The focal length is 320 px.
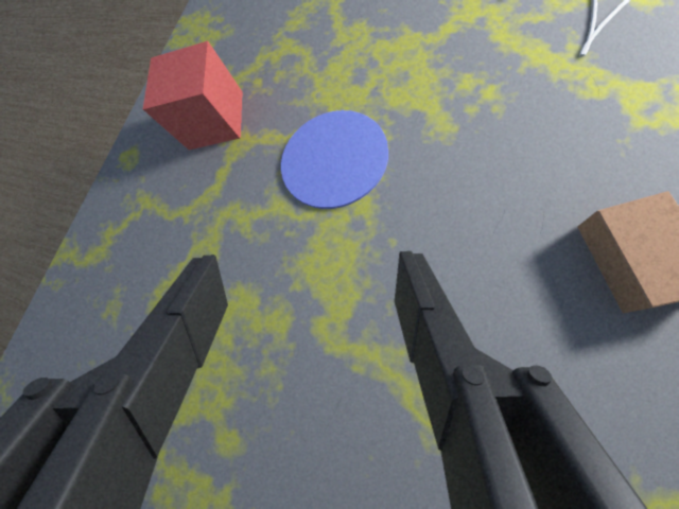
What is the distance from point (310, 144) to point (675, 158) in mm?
282

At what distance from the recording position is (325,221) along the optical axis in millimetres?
279

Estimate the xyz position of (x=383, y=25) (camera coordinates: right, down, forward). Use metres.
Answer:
(0.046, -0.238, 0.329)

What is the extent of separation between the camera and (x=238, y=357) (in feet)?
0.858

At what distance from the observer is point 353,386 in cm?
23.4

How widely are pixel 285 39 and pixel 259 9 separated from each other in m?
0.071

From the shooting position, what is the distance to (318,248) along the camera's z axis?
273 mm

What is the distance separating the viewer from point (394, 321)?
0.241 meters

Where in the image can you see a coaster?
(334, 159)

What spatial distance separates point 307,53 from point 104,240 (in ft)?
0.965

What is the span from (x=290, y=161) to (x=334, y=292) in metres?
0.134

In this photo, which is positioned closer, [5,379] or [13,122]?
[5,379]

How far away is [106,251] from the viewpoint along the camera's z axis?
329 millimetres

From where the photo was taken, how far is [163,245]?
1.028ft

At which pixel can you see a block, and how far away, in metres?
[194,97], 0.276 metres

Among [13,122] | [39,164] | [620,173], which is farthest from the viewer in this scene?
[13,122]

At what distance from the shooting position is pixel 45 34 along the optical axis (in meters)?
1.818

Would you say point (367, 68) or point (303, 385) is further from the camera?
point (367, 68)

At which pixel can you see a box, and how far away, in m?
(638, 250), 0.191 m

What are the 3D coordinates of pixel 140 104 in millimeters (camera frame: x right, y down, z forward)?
(-241, -182, 384)
